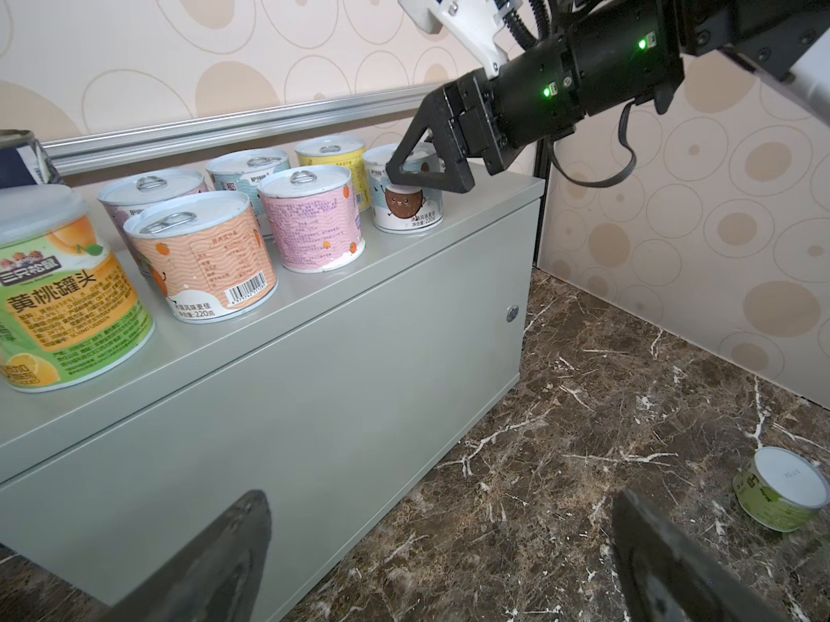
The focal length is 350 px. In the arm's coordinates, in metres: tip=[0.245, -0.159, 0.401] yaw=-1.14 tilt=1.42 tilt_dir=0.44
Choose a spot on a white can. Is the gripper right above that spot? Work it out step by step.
White can: at (409, 208)
Where the gripper would land: below the image
Offset right in the image ≈ -0.028 m
Offset up in the image ≈ 0.269 m
Image right, in the arm's axes = (cos(yaw), sin(yaw)) = (cos(-1.14), sin(-1.14)) = (0.418, -0.909)
Image up, in the arm's axes = (-sin(yaw), cos(yaw)) = (0.909, 0.418)
Move = offset right * image right + offset up * image up = -0.028 * (0.418, -0.909) + 0.269 * (0.909, 0.418) = (0.233, 0.138) m
Target = tip + move = (0.245, -0.159) + (0.233, 0.138) = (0.478, -0.021) m
Distance to move = sqrt(0.233^2 + 0.138^2) = 0.271 m
Lined up (within 0.02 m)? 0.271 >= 0.02, so no
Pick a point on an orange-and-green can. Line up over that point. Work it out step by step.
Orange-and-green can: at (51, 301)
Where the gripper would land: below the image
Offset right in the image ≈ -0.200 m
Offset up in the image ≈ 0.103 m
Image right, in the arm's axes = (cos(yaw), sin(yaw)) = (cos(-1.14), sin(-1.14)) = (0.418, -0.909)
Image up, in the arm's axes = (-sin(yaw), cos(yaw)) = (0.909, 0.418)
Move = offset right * image right + offset up * image up = -0.200 * (0.418, -0.909) + 0.103 * (0.909, 0.418) = (0.010, 0.225) m
Target = tip + move = (0.245, -0.159) + (0.010, 0.225) = (0.255, 0.066) m
Distance to move = sqrt(0.010^2 + 0.225^2) = 0.225 m
Lined up before moving (within 0.02 m)? 0.225 >= 0.02, so no
